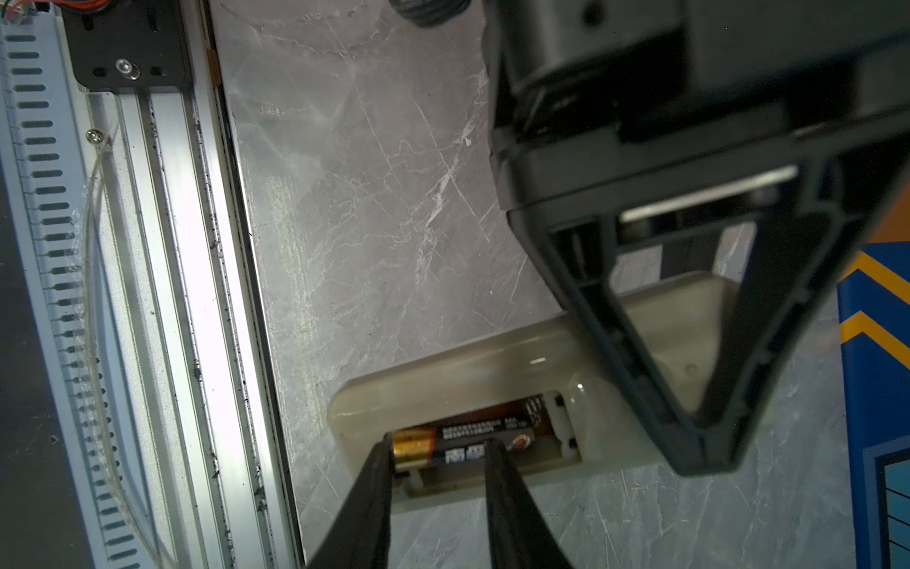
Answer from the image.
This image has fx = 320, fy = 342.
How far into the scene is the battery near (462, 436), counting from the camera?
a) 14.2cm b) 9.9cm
b)
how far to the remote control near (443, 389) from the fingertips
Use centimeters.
1.8cm
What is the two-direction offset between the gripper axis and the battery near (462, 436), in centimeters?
right by 0.7cm / up by 0.1cm
